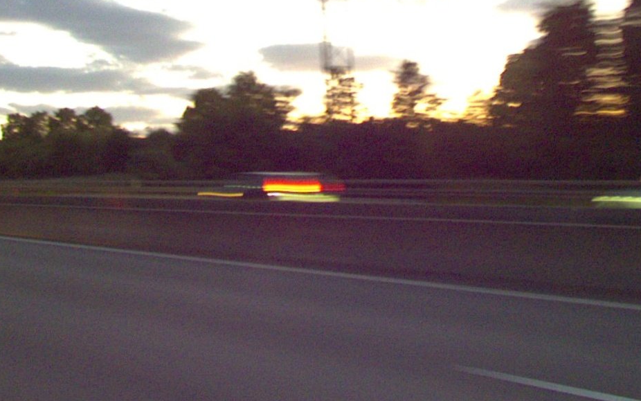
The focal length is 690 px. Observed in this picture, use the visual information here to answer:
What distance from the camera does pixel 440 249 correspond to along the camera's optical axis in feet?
33.9

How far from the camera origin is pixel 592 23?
33.6 m

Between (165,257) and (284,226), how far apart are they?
2.76 meters

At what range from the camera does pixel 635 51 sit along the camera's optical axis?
31311mm

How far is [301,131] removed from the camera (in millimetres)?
62314

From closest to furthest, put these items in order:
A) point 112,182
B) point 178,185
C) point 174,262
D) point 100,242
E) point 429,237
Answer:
1. point 429,237
2. point 174,262
3. point 100,242
4. point 178,185
5. point 112,182

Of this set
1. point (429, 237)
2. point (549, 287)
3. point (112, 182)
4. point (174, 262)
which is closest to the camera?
point (549, 287)

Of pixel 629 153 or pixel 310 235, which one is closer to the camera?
pixel 310 235

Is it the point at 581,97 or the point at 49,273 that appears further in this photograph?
the point at 581,97

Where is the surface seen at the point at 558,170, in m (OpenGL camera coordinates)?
(12.49, 1.56, -36.29)

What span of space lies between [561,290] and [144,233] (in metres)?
9.47

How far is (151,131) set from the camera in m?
78.7

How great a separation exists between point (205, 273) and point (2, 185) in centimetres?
7221

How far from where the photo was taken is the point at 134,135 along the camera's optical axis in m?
77.2

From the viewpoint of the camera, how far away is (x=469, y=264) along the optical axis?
9.94m

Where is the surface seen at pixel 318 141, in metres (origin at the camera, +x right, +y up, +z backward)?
(-0.26, 5.06, -60.41)

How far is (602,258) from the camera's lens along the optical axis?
345 inches

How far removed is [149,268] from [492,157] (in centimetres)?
2957

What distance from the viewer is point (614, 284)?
8.58m

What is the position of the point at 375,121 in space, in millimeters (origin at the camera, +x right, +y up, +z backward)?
(4785, 6697, -60150)

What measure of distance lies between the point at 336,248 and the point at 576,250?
399 centimetres

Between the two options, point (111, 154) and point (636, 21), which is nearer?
point (636, 21)

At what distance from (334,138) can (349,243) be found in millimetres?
50141
